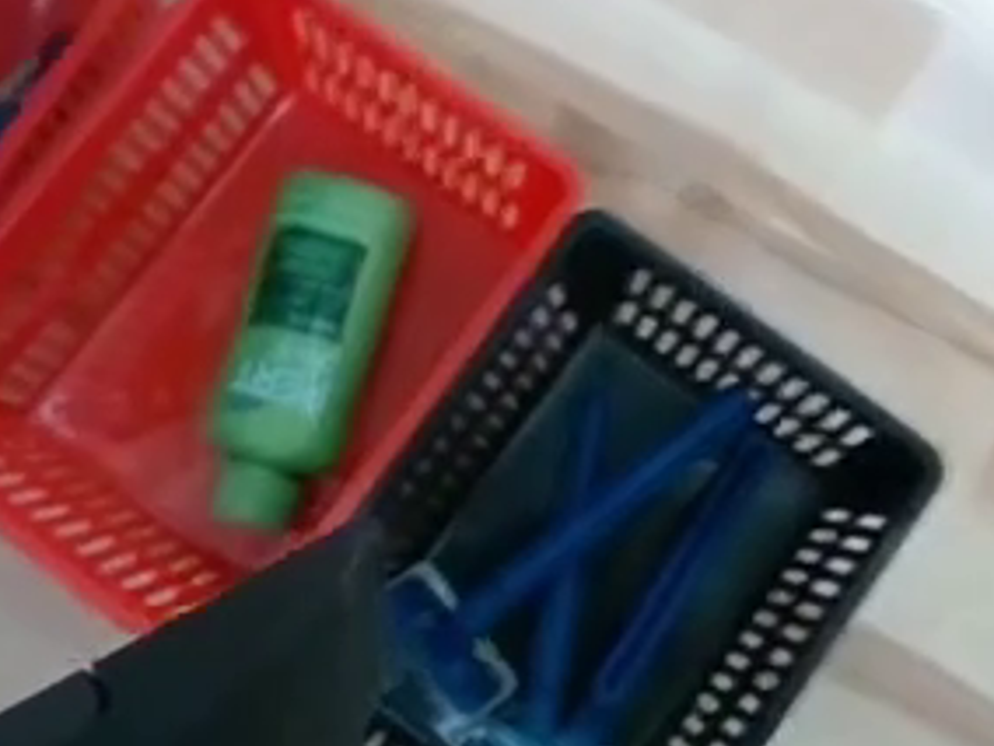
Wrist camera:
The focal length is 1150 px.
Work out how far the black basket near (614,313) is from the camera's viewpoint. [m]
0.323 meters
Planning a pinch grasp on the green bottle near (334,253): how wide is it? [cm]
3.3 centimeters
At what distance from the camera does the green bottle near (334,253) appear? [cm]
30.8 centimeters
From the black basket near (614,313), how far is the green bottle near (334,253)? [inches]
3.1 inches
